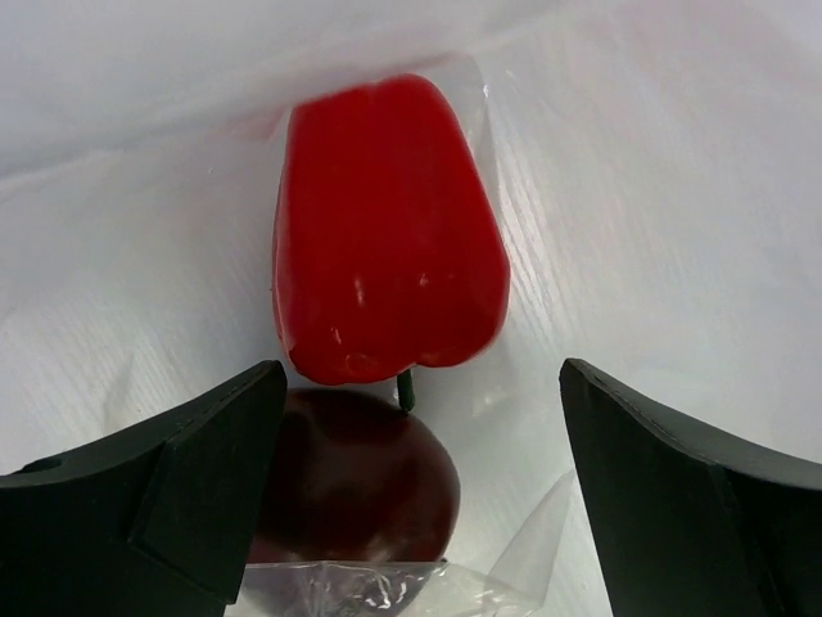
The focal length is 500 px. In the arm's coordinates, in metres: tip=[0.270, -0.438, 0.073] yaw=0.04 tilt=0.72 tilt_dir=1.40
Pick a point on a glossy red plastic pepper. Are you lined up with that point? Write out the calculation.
Glossy red plastic pepper: pixel (392, 269)
Where the gripper would land if lowered vertically: (399, 335)
Offset right in the image ≈ -0.010 m
Offset up in the image ≈ 0.032 m
Image right, in the arm's axes = (cos(yaw), sin(yaw)) = (cos(0.04), sin(0.04)) = (0.999, 0.040)
Image up, in the arm's axes = (-sin(yaw), cos(yaw)) = (-0.040, 0.999)
Move = offset right × image right + offset up × image up = -0.010 × (0.999, 0.040) + 0.032 × (-0.040, 0.999) = (-0.011, 0.032) m
New position = tip + move = (0.270, -0.438) + (-0.011, 0.032) = (0.259, -0.406) m
Length of the move = √((-0.011)² + 0.032²) = 0.034 m
Lined up (within 0.02 m)? 0.034 ≥ 0.02, so no
